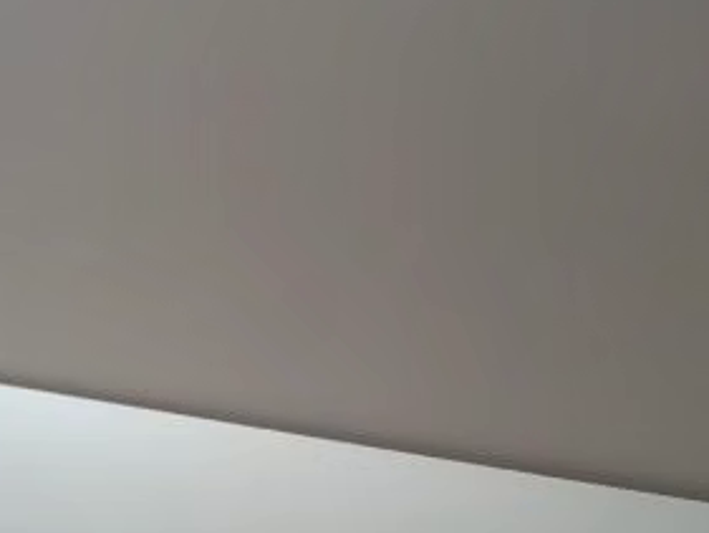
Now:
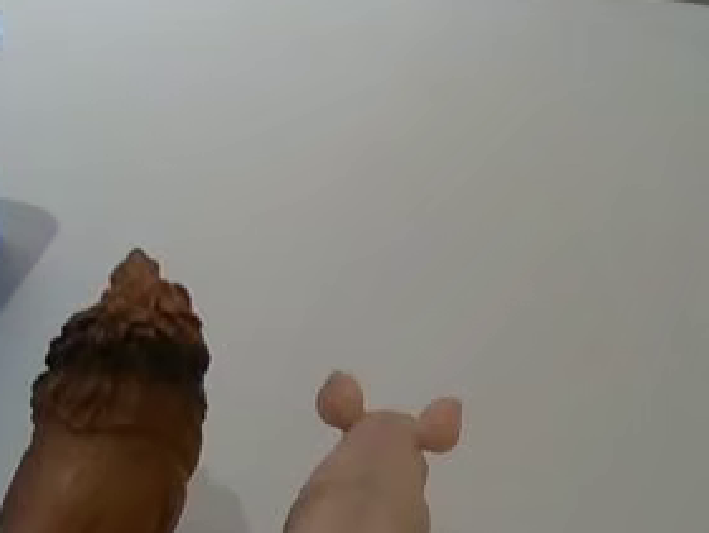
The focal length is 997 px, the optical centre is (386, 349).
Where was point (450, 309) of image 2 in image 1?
out of view
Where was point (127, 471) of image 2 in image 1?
out of view
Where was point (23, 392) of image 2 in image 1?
out of view
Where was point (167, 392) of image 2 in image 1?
out of view
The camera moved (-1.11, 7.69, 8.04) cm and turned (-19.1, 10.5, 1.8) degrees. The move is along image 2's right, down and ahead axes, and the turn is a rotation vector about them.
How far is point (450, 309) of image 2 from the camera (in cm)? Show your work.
Same point in image 1: out of view, so can't triangulate
Depth by eye ≈ 30.8 cm
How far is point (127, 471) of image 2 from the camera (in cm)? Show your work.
Same point in image 1: out of view, so can't triangulate
Depth by eye ≈ 18.6 cm
